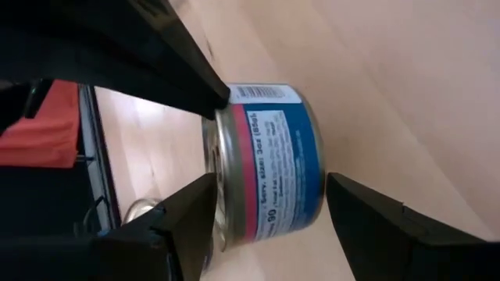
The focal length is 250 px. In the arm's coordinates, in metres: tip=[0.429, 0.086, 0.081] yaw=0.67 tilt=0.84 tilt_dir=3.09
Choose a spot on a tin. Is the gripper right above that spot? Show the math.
Tin: pixel (269, 168)
Going straight down, the gripper lands at: (272, 184)
Offset right in the picture ≈ 0.006 m
Offset up in the picture ≈ 0.006 m
Picture right, in the arm's axes = (cos(yaw), sin(yaw)) = (cos(0.67), sin(0.67)) = (0.784, 0.621)
Picture up, in the arm's axes = (-sin(yaw), cos(yaw)) = (-0.621, 0.784)
Move = offset right × picture right + offset up × picture up = 0.006 × (0.784, 0.621) + 0.006 × (-0.621, 0.784) = (0.001, 0.008) m
New position = tip + move = (0.429, 0.086) + (0.001, 0.008) = (0.430, 0.094) m
Distance to move = √(0.001² + 0.008²) = 0.008 m
Lined up (within 0.02 m)? 0.008 < 0.02, so yes
